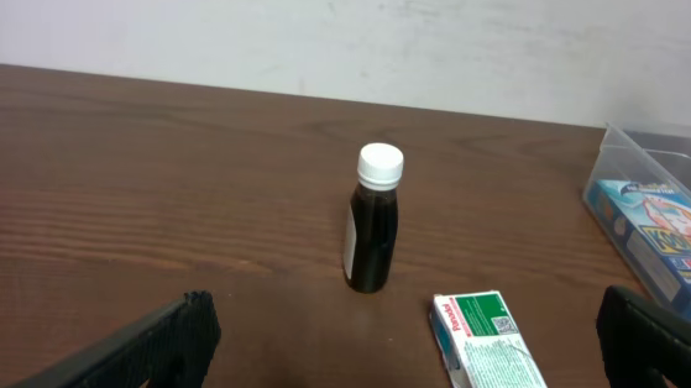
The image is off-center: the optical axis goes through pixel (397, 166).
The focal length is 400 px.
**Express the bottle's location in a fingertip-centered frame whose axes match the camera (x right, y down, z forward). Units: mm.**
(-16, 5, 182)

